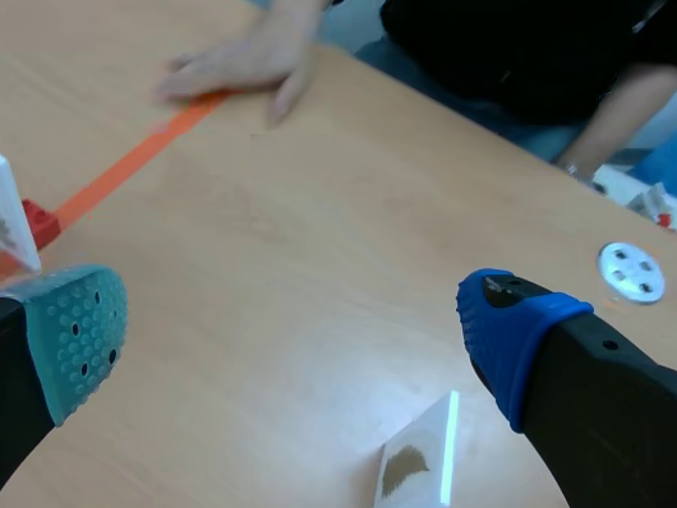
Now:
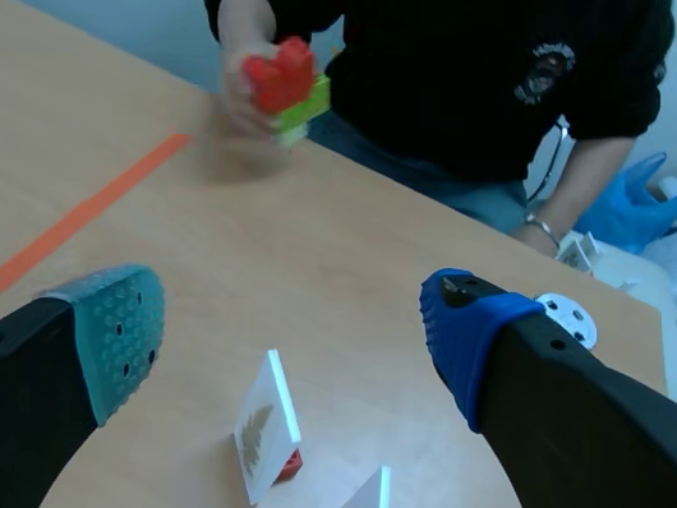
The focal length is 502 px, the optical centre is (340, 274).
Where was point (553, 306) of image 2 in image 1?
[620, 256]
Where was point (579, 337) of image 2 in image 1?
[645, 289]
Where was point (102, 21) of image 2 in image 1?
out of view
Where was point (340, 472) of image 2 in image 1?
[401, 398]
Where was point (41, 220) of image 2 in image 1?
[123, 142]
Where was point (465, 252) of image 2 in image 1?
[534, 194]
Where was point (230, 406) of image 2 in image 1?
[299, 329]
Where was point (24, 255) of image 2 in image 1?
[109, 176]
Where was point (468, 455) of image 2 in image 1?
hidden
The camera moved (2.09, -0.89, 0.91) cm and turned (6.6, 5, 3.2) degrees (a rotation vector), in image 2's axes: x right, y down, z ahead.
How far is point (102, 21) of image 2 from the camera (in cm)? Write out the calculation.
Match in image 1: out of view, so can't triangulate
Depth ≈ 103.3 cm
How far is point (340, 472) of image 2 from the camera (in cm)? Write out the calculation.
Match in image 1: (401, 398)
Lens distortion: small
Corrected for the turn = (401, 398) rotated by (-6.6, -5, -3.2) degrees = (367, 458)
Shift in x = 367 - 340 = 27 px
Pixels from centre = 367 - 340 = 27 px
Depth = (focal length · move right - pixels from centre · move ahead) / shift = (502 · 2.09 - 27 · 0.91) / 27 = (1049.18 - 24.57) / 27 = 1024.61 / 27 = 37.9 cm
